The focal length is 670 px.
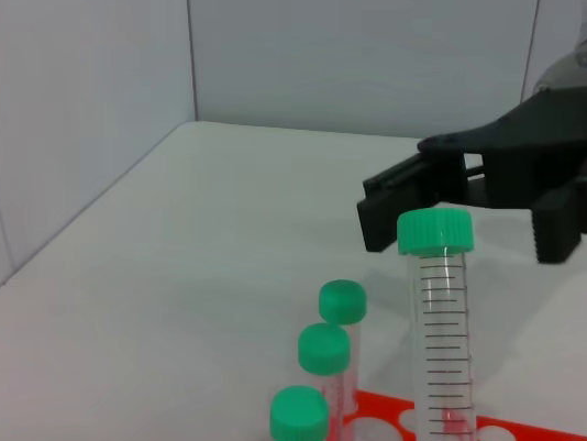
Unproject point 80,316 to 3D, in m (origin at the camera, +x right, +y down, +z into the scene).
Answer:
(-0.149, 0.067, 0.469)

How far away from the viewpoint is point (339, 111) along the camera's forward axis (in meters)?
0.80

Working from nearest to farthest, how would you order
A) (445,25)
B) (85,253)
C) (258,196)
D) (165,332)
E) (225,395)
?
(225,395) < (165,332) < (85,253) < (258,196) < (445,25)

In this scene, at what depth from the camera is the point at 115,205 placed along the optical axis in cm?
62.2

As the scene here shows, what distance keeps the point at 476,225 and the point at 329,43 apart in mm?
288

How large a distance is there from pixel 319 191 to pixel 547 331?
0.26 meters

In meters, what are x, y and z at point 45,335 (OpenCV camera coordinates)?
(-0.166, 0.078, 0.450)

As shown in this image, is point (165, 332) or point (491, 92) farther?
point (491, 92)

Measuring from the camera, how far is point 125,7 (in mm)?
630

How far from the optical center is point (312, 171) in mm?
701

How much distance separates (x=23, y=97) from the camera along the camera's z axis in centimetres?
49.8

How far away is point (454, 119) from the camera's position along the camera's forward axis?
0.78 meters

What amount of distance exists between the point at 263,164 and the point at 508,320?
32.7 centimetres

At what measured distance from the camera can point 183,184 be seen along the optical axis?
664 mm

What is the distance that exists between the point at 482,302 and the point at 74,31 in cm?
38.8

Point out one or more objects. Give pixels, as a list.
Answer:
- held test tube (440,346)

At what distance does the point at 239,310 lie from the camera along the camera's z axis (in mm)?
479

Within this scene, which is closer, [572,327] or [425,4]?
[572,327]
